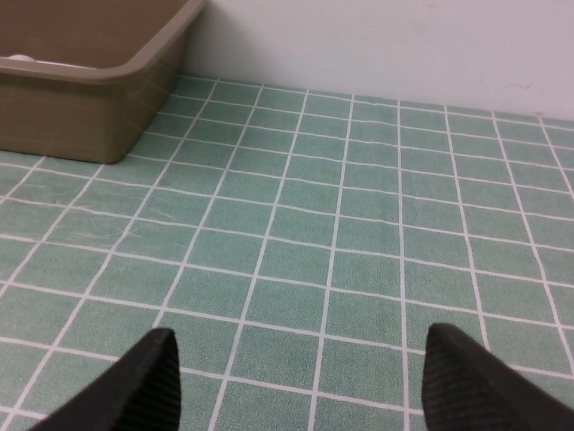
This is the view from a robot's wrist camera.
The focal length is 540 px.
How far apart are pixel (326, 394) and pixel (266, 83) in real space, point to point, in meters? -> I get 0.389 m.
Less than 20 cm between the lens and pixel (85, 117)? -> no
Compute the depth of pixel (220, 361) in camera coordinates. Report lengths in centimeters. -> It's roughly 29.6 cm from the lens.
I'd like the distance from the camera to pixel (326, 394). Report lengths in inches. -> Depth: 11.2 in.
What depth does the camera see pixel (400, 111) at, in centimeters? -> 56.0 cm from the camera.
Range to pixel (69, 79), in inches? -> I'd say 14.3 in.
